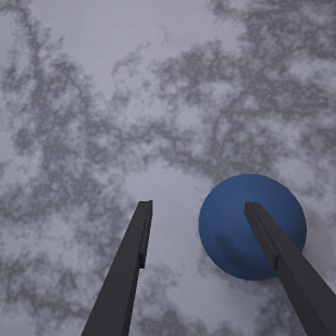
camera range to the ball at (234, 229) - 13 cm
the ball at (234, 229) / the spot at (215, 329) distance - 9 cm
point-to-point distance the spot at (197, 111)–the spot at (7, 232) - 17 cm
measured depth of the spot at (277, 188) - 14 cm
